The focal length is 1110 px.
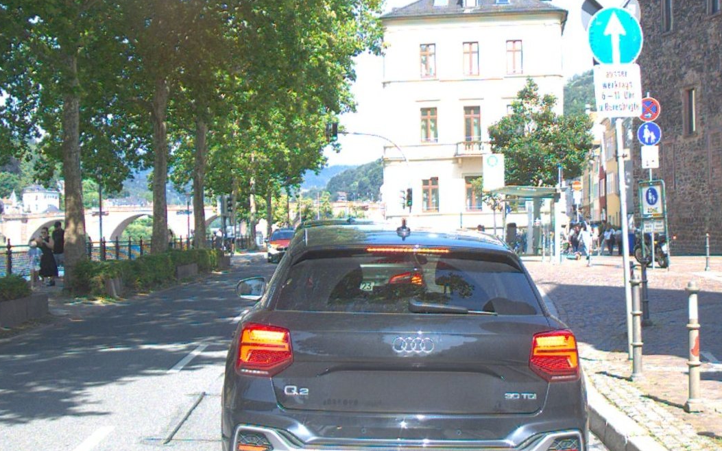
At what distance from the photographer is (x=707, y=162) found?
47.1 meters

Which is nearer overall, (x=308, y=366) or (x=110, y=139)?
(x=308, y=366)

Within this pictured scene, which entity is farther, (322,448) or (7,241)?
(7,241)

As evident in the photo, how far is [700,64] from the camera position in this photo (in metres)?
47.6

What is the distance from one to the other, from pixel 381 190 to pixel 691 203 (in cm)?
2433

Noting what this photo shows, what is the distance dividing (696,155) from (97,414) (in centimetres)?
4253

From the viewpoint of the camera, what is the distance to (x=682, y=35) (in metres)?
49.3

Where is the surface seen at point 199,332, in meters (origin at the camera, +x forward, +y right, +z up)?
(16.20, -2.37, -1.49)

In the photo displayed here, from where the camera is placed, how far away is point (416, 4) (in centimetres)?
7058

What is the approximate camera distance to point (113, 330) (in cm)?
1823

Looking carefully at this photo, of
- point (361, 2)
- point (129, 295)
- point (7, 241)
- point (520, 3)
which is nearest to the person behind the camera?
point (129, 295)

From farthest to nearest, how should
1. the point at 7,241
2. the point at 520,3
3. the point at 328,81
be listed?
the point at 520,3, the point at 328,81, the point at 7,241

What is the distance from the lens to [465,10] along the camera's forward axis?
226ft

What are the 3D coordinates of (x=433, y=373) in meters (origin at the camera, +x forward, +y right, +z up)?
(4.98, 0.33, -0.64)

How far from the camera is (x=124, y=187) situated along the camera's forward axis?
49.2 m

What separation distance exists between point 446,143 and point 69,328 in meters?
51.4

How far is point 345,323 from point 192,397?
16.9 feet

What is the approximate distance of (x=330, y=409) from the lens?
486 cm

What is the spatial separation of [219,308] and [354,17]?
2046 cm

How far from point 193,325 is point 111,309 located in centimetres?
695

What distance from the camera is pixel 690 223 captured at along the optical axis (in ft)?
160

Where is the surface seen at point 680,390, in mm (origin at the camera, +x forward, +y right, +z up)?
(8847, 2564, -1262)

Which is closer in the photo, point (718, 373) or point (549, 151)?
point (718, 373)
